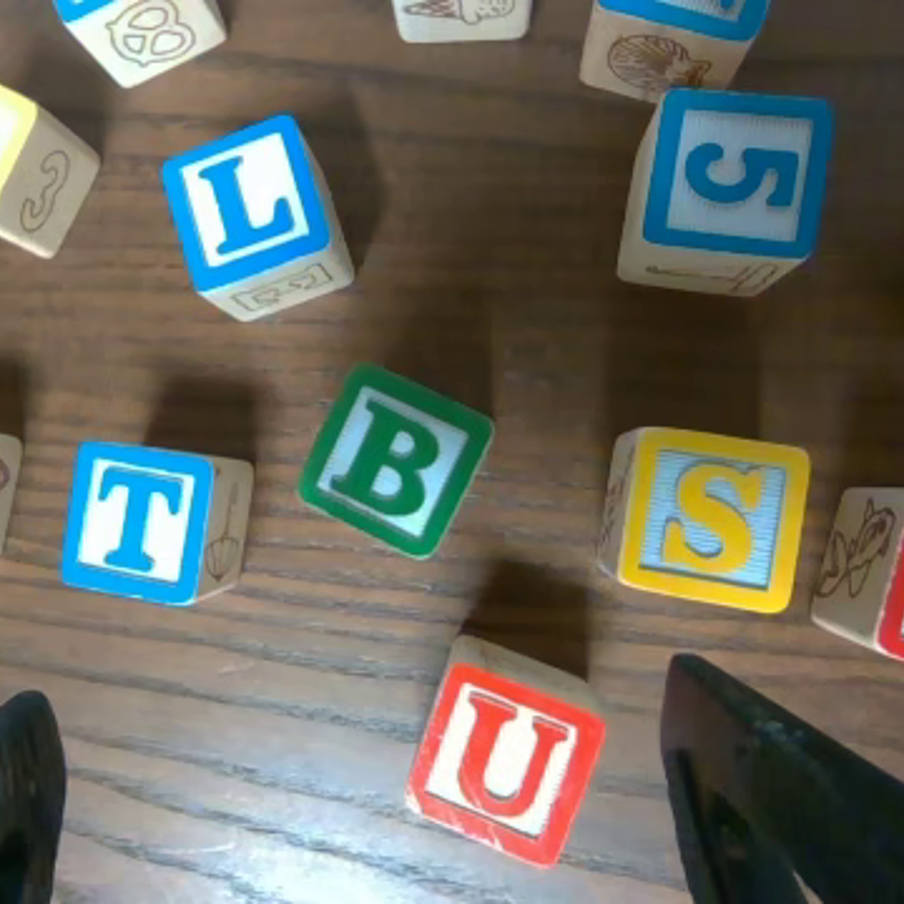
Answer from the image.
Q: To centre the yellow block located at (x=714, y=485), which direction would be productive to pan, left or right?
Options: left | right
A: right
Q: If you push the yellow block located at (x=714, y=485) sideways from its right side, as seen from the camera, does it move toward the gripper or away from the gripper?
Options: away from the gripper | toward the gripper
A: toward the gripper
